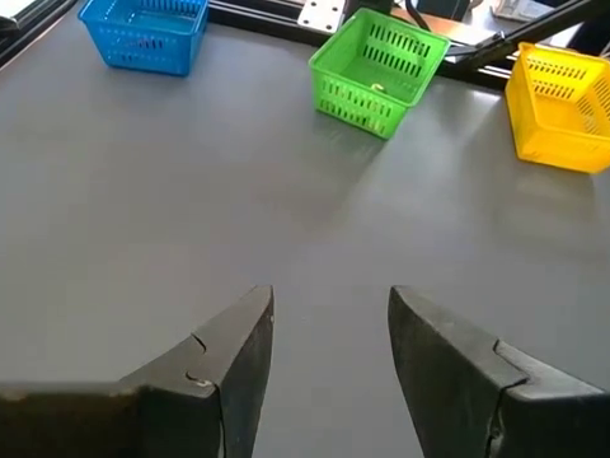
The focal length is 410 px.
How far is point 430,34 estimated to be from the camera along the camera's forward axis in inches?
18.38

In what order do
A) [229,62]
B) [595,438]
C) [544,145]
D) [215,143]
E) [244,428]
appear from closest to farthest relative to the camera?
[595,438]
[244,428]
[215,143]
[544,145]
[229,62]

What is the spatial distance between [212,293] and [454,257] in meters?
0.204

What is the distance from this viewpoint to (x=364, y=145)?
1.397 feet

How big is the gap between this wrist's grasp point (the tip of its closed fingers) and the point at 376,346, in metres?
0.199

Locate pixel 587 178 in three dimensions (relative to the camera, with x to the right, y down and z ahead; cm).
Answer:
(30.8, -5.5, 45.4)

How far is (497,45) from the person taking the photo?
0.504 metres

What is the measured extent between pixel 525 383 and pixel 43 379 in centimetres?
27.4

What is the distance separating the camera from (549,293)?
0.348 metres

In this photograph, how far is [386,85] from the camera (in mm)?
495

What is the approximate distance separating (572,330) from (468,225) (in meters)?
0.116

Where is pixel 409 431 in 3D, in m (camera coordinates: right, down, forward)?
(0.067, 0.129, 0.261)

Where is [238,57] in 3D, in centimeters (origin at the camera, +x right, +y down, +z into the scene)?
(-7.9, -20.2, 48.6)

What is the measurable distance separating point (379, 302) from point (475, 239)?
12.0 centimetres

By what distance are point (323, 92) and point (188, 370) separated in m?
0.395

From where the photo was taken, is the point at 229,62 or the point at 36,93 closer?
the point at 36,93

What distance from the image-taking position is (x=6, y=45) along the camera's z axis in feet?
1.370

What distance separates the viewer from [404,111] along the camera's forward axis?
0.393 m

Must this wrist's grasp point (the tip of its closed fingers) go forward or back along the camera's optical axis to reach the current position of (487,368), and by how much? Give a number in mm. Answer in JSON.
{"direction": "back", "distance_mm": 45}

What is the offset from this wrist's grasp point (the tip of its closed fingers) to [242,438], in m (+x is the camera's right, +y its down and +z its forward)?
(-0.019, 0.019, -0.033)

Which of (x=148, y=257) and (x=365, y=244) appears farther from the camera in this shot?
(x=365, y=244)

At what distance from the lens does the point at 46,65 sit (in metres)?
0.423

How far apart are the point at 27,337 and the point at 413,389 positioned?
265mm

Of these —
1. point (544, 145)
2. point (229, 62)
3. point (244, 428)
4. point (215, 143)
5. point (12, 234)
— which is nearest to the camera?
point (244, 428)

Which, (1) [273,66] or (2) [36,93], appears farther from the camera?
(1) [273,66]

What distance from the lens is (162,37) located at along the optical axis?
0.404 m

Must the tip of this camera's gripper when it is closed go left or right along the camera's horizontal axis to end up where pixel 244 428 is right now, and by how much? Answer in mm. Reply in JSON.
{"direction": "left", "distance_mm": 19}
